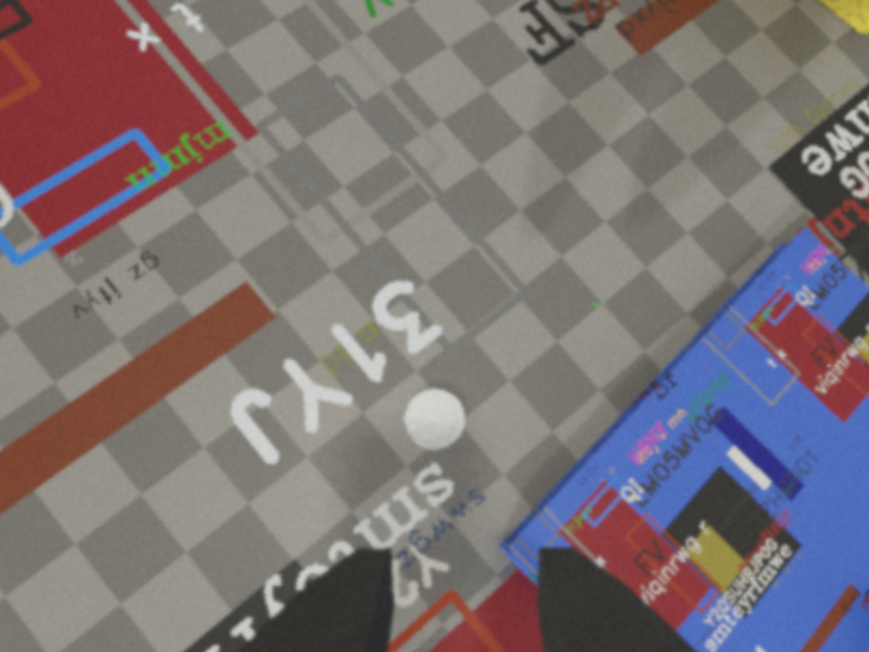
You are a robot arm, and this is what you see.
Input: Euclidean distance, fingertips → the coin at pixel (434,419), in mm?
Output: 79 millimeters
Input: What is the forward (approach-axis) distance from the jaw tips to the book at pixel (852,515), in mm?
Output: 68 millimeters
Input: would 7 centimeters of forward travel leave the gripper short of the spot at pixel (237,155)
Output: Yes
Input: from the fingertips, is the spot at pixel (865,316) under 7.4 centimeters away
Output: No
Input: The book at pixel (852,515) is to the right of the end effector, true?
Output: Yes
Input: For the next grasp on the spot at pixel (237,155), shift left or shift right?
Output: Left
